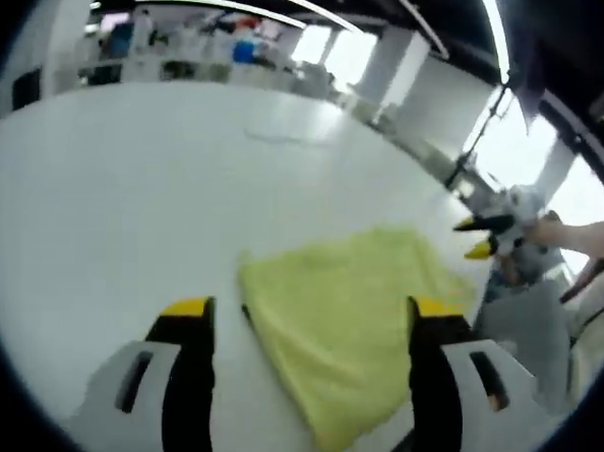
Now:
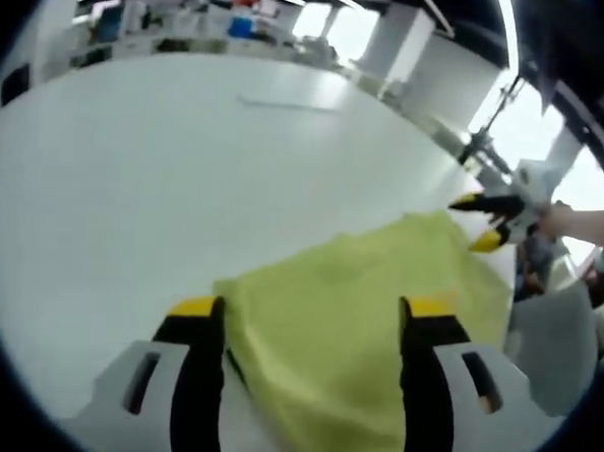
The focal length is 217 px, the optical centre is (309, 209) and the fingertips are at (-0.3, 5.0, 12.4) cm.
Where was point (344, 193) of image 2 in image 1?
[332, 211]
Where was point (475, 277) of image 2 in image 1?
[442, 280]
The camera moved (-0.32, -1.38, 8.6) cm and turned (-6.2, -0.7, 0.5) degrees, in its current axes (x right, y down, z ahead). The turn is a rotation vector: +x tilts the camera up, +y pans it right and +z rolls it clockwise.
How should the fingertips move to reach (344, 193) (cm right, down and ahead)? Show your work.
In image 1: (332, 211)
Lens distortion: small
Without the rotation = (332, 211) rotated by (6.2, 0.7, -0.5) degrees = (335, 187)
Parallax in x = 335 - 344 = -9 px, too small to triangulate
Depth ≈ 26.5 cm
Right of the camera = (x - centre x) · depth / focal length = (344 - 309) · 26.5 / 217 = 4.3 cm
Down from the camera = (y - centre y) · depth / focal length = (193 - 209) · 26.5 / 217 = -2.0 cm
Offset = (right, down, depth) - fingertips = (4.3, -2.0, 26.5) - (-0.3, 5.0, 12.4) = (4.6, -7.0, 14.1) cm
Is that point where the fingertips would close? no
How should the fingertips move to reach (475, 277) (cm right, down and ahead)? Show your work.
In image 1: (442, 280)
Lens distortion: too large to triangulate
Depth ≈ 22.7 cm
Right of the camera ≈ 23.3 cm
Down from the camera ≈ 9.6 cm
Offset = (right, down, depth) - fingertips = (23.3, 9.6, 22.7) - (-0.3, 5.0, 12.4) = (23.6, 4.6, 10.3) cm
Is that point where the fingertips would close? no
